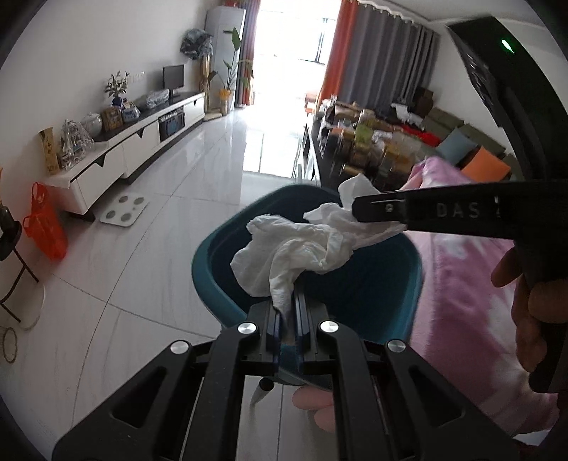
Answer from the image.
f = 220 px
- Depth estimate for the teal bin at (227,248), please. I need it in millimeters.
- Roughly 202 millimeters
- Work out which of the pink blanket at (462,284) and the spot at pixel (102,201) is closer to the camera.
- The pink blanket at (462,284)
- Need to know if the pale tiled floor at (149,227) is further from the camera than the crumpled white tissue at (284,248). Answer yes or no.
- Yes
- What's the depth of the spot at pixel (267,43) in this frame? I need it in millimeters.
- Roughly 2691 millimeters
